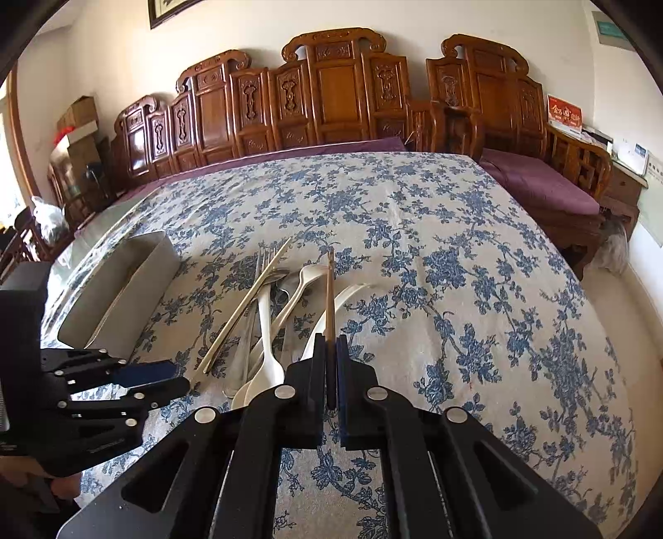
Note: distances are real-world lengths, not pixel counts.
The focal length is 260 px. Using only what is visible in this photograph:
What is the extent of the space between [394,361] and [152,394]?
188mm

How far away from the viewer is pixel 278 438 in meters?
0.06

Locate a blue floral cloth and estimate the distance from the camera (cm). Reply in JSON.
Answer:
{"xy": [456, 249], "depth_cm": 28.1}

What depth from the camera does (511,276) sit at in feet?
0.78

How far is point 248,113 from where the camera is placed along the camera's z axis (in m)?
1.11

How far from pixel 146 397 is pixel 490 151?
1.31m

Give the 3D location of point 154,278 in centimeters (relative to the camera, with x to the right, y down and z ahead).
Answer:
(-22.2, -0.2, 26.8)

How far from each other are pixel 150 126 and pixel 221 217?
61.30 inches

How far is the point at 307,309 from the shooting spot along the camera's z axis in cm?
24.2

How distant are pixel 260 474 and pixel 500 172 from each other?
3.109ft

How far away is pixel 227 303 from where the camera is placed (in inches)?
10.17

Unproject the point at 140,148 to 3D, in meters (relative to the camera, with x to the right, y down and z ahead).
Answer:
(-1.341, -0.929, 1.247)

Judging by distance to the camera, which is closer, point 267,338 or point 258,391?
point 258,391

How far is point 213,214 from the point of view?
0.44 m

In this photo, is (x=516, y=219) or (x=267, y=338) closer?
(x=267, y=338)

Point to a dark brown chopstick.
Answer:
[330,299]

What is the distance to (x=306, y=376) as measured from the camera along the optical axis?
9.3 cm

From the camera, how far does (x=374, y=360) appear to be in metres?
0.20

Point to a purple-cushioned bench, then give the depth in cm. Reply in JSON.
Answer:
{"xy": [539, 187], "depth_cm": 60.4}

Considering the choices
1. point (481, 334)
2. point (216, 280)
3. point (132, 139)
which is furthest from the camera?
point (132, 139)
